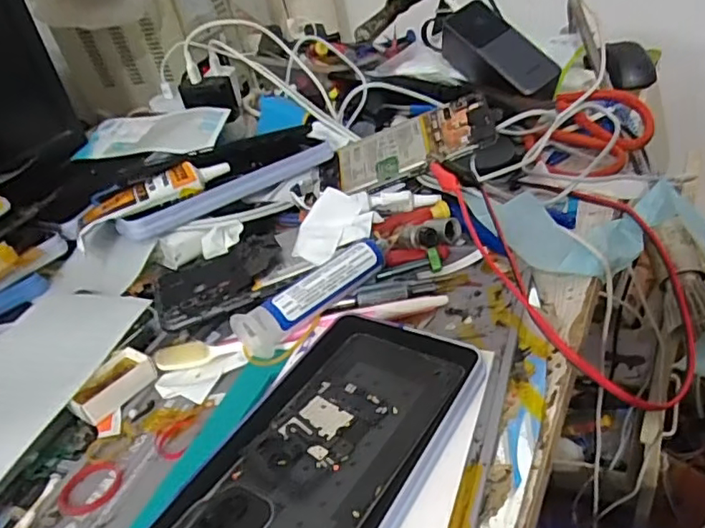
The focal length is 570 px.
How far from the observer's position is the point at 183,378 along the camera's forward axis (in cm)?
36.9

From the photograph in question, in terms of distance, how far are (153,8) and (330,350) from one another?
0.52 metres

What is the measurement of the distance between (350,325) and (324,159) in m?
0.22

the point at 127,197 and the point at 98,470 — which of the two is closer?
the point at 98,470

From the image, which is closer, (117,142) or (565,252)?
(565,252)

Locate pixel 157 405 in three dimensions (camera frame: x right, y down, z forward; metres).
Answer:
(-0.117, 0.087, 0.360)

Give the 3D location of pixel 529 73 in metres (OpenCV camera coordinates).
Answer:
(0.183, -0.194, 0.580)

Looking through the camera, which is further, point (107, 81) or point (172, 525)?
point (107, 81)

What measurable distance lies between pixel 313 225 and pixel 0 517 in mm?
251

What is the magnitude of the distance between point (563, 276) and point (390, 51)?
0.45 m

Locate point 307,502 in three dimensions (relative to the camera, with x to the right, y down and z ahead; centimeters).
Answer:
(-1.9, 10.9, 25.6)

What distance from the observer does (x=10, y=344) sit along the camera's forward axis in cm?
39.8

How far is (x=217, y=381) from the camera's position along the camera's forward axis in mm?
359

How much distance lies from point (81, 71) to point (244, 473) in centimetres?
64.0

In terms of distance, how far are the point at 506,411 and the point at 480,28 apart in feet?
1.48

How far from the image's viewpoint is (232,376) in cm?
36.2

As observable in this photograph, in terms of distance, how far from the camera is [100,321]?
15.76 inches

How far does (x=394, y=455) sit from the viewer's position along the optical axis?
0.27m

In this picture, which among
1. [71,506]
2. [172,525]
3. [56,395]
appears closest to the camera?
[172,525]

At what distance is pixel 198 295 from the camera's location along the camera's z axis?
406 millimetres

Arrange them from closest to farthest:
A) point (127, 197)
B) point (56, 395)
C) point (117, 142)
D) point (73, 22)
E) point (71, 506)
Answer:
point (71, 506) < point (56, 395) < point (127, 197) < point (117, 142) < point (73, 22)

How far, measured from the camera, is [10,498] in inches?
12.56

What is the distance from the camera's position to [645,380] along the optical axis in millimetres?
534
